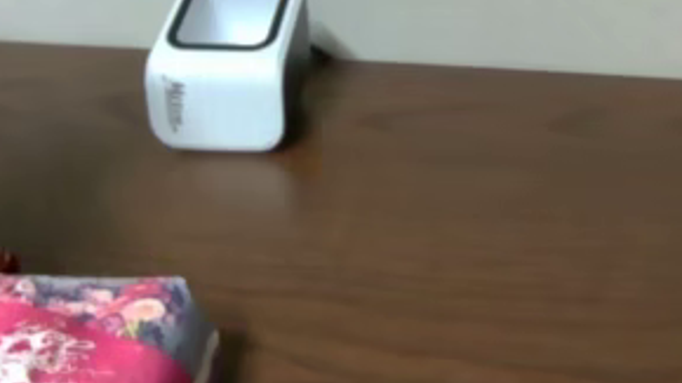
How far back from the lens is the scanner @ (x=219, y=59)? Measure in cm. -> 48.6 cm
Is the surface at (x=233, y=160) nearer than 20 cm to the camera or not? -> no
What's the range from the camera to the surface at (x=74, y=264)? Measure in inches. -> 16.6 in
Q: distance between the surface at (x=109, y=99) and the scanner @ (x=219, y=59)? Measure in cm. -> 14.7 cm
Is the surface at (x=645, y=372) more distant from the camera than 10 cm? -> yes
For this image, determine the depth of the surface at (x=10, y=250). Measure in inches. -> 17.3 in
